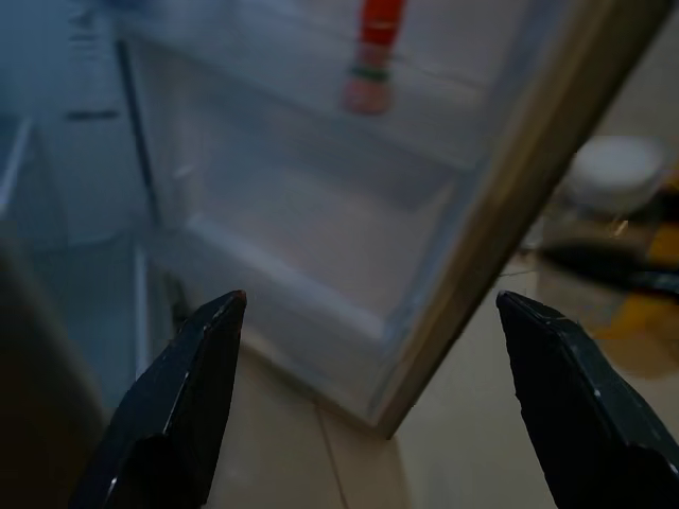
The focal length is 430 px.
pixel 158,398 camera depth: 7 cm
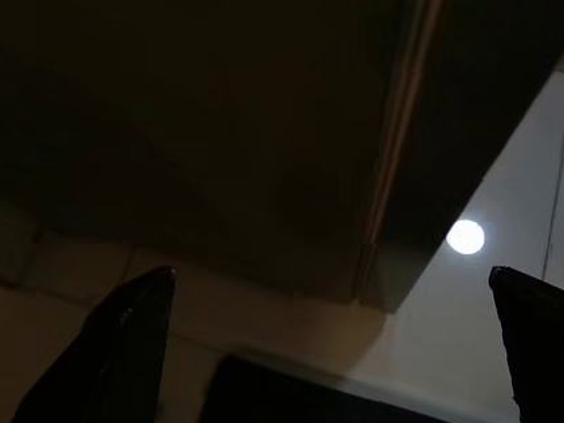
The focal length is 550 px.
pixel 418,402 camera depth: 69 cm
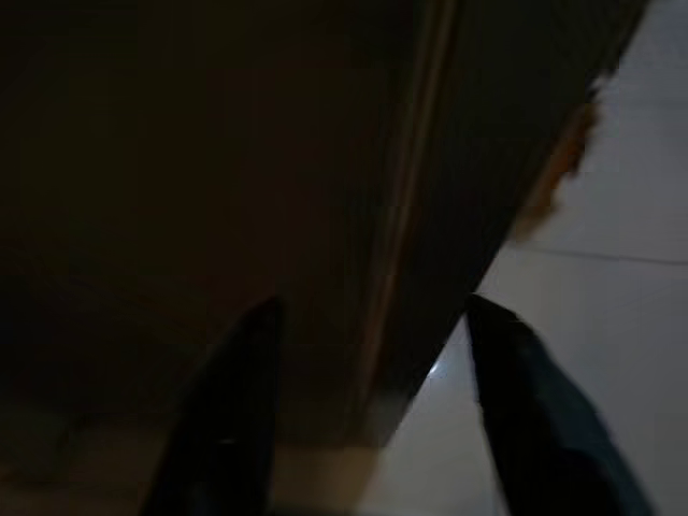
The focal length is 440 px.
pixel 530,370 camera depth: 8 cm
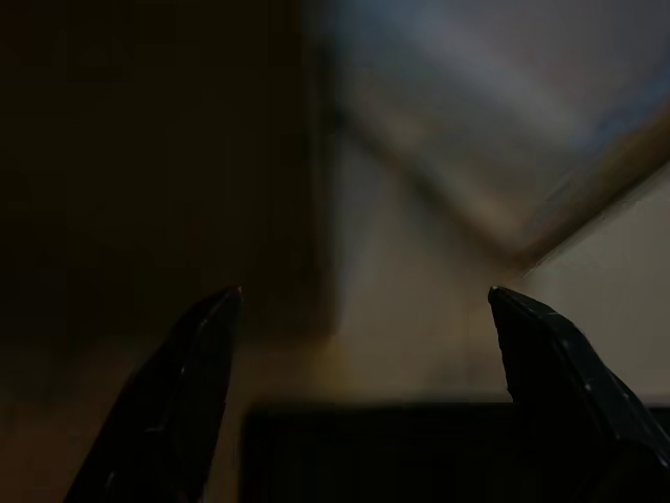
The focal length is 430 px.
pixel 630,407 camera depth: 7 cm
